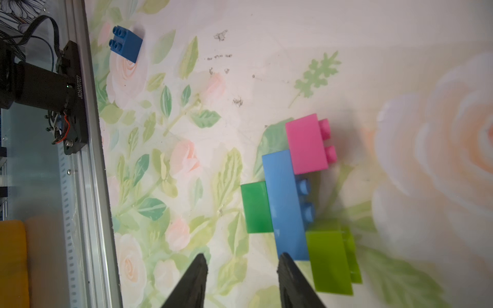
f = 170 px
finger alignment to the pink brick seen at (306, 144) ... right by 1.6 inches / up by 1.8 inches
jaw tip to the light-blue bar seen at (285, 203) distance ... 1.8 inches
left-right and up-down from the gripper's centerline to the lime brick seen at (330, 261) ... right by 2.1 inches / down by 0.3 inches
gripper tip distance to the dark-green brick seen at (256, 206) ... 1.7 inches
fingertips to the lime brick seen at (330, 261) along approach axis ... 0.2 inches
